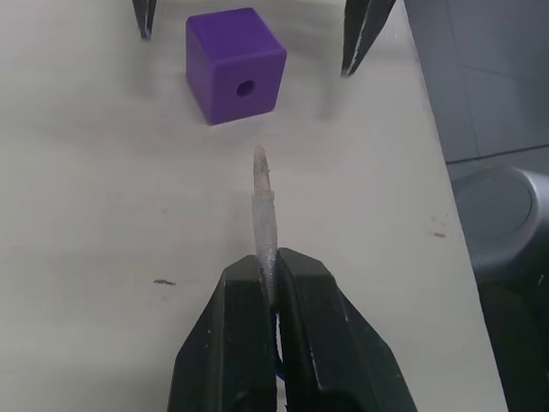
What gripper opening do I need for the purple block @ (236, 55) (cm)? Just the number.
3.7

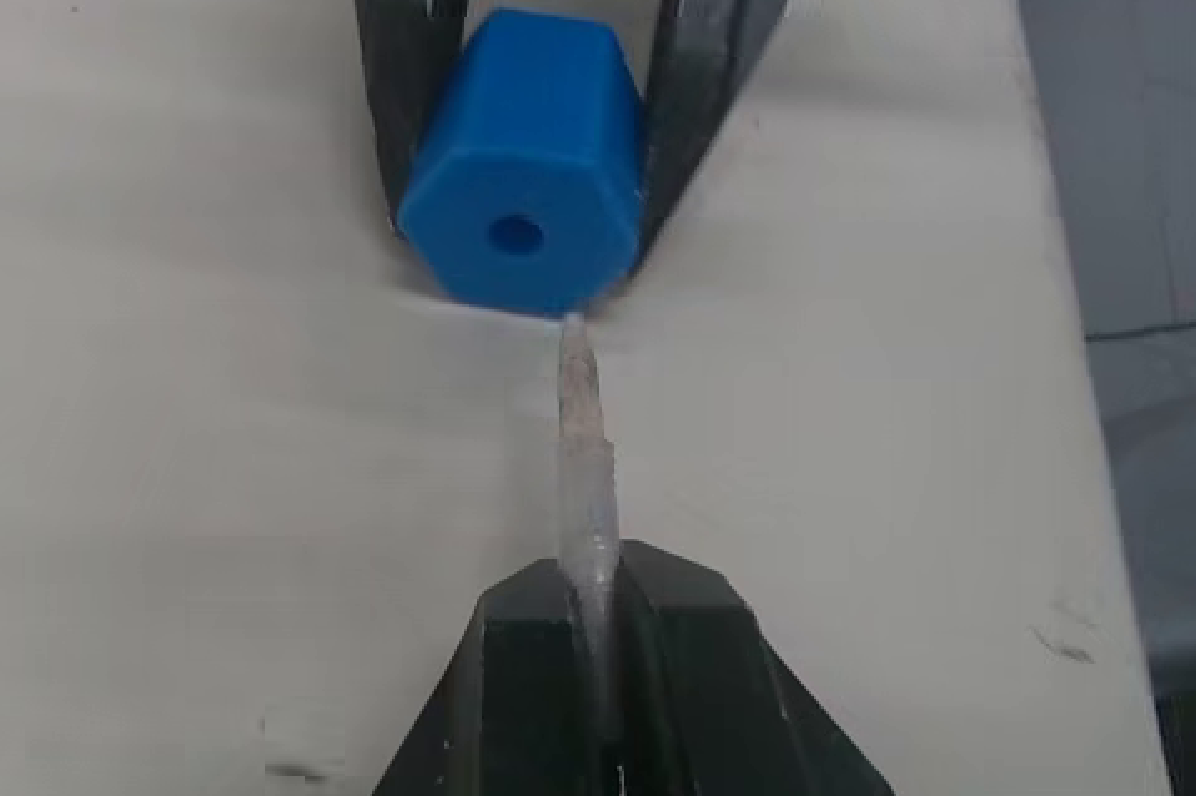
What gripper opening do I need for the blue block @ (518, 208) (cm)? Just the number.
2.7

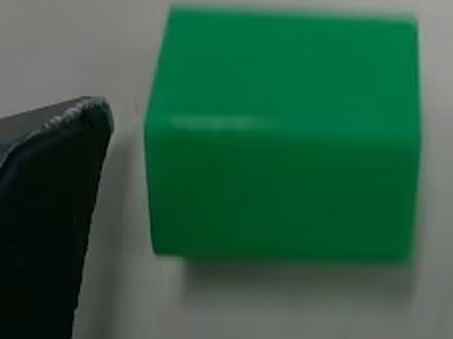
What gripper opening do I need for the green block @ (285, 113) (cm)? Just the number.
2.9

